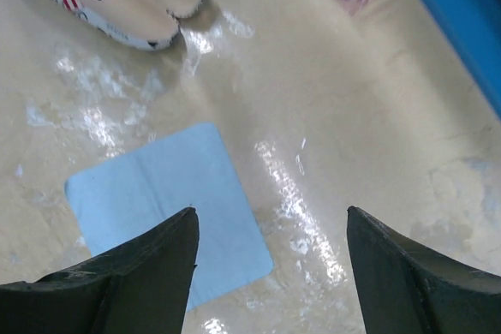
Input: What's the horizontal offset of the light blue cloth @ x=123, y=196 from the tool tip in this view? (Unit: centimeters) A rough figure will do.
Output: Approximately 13 cm left.
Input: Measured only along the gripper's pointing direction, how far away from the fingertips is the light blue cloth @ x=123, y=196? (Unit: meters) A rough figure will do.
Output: That'd be 0.08 m.
